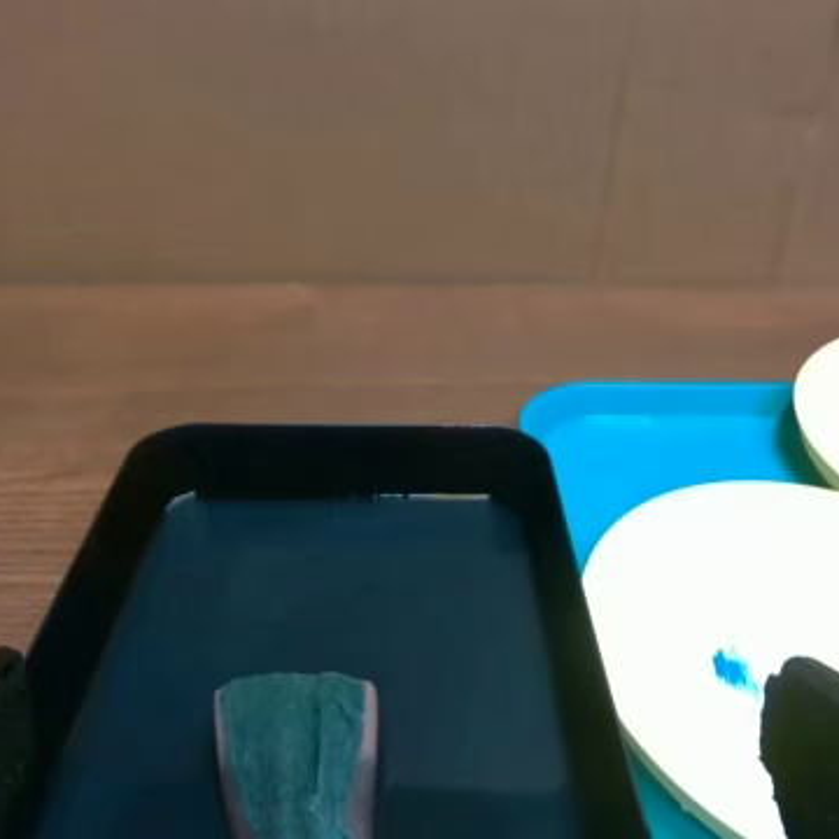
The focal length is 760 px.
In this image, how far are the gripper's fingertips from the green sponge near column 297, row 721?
roughly 157mm
